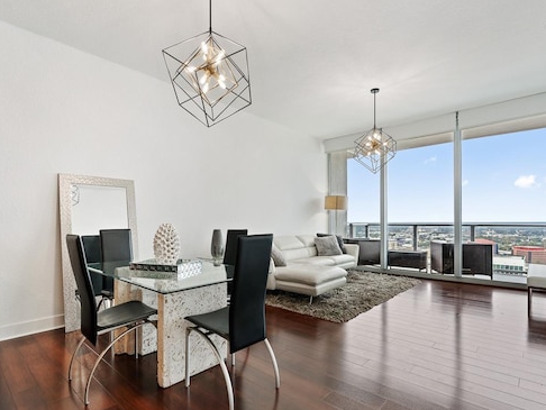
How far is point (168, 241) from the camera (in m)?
2.50
